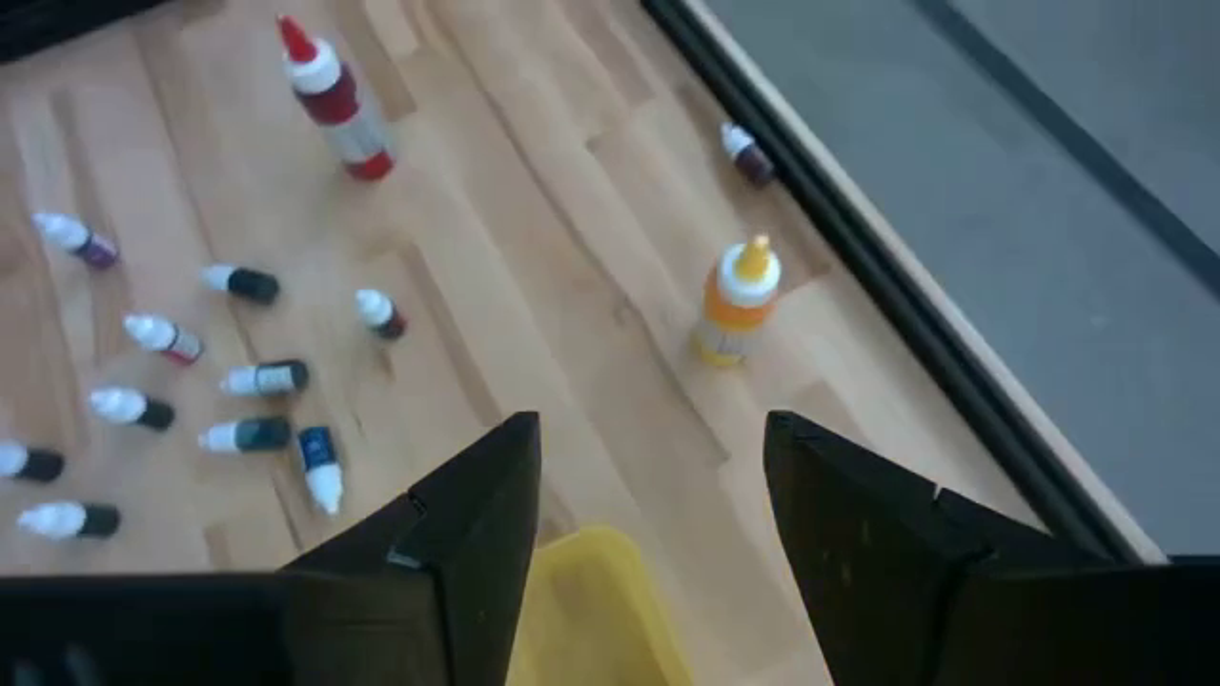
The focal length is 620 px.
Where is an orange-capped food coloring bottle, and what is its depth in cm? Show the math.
Pixel: (744, 279)
Edges: (706, 292), (772, 308)
Apparent size = √((772 − 706)² + (308 − 292)²) = 68 px
True size ≈ 3.2 cm
Distance from the camera = focal length × true size ÷ apparent size = 620 × 3.2 ÷ 68 = 29.2 cm
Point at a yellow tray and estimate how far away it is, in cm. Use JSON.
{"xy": [595, 635], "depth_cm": 31.7}
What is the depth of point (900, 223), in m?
1.362
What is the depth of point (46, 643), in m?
0.036
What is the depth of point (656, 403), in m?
0.360
